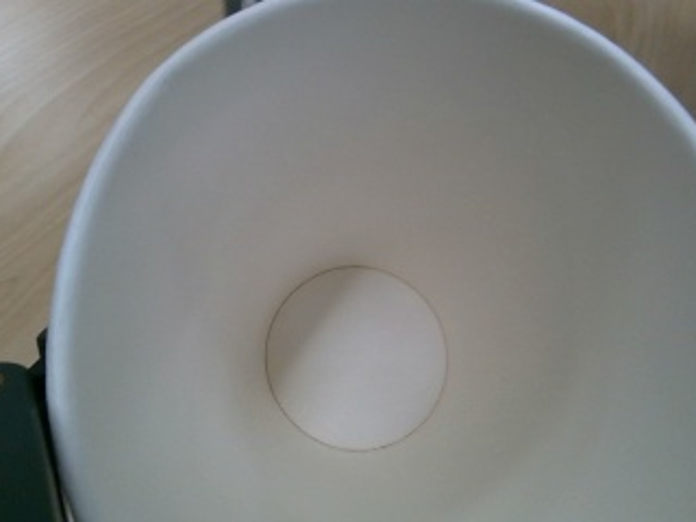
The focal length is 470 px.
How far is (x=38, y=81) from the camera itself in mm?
263

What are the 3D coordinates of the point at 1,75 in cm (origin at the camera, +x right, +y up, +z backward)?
(-19.8, 10.6, -26.0)

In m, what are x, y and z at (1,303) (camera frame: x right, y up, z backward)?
(-0.157, -0.019, -0.207)

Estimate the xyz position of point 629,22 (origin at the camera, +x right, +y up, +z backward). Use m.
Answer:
(0.230, 0.195, -0.392)

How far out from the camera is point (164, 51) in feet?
0.949

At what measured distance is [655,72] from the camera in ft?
1.210

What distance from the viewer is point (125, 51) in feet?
0.932

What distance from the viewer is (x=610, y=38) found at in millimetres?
378

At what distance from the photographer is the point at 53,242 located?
22.4 centimetres

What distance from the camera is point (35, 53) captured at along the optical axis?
0.271 metres

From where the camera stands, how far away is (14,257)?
21.7 centimetres

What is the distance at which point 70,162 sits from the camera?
244 mm
